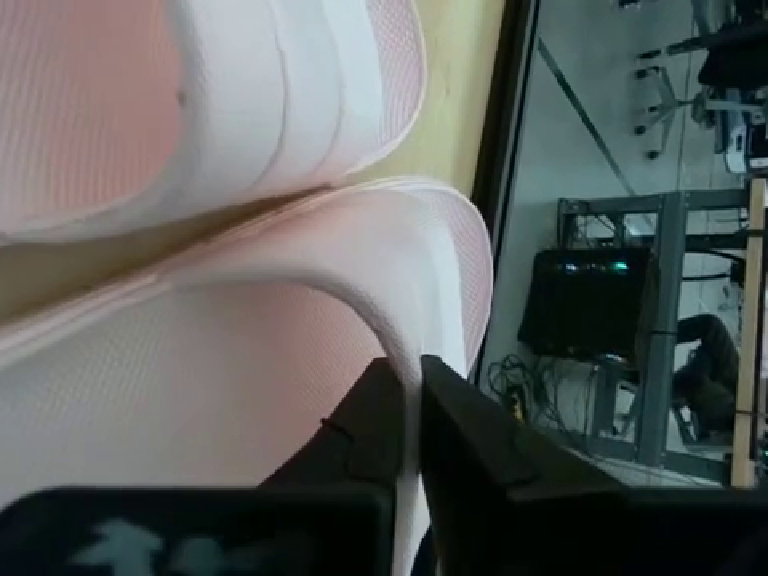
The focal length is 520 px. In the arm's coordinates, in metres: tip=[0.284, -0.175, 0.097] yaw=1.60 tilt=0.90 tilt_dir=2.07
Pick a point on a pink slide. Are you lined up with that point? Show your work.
Pink slide: at (58, 120)
Where the gripper would land if lowered vertically: (235, 356)
Gap right in the image ~ -0.054 m
Gap up in the image ~ 0.051 m
Image right, in the arm's axes = (cos(yaw), sin(yaw)) = (cos(1.60), sin(1.60)) = (-0.029, 1.000)
Image up, in the arm's axes = (-sin(yaw), cos(yaw)) = (-1.000, -0.029)
Move = gap right * image right + gap up * image up = -0.054 * (-0.029, 1.000) + 0.051 * (-1.000, -0.029) = (-0.049, -0.055) m
New position = tip + move = (0.284, -0.175) + (-0.049, -0.055) = (0.235, -0.230) m
Length of the move = sqrt((-0.049)**2 + (-0.055)**2) = 0.074 m
Lined up (within 0.02 m)? 0.074 >= 0.02, so no
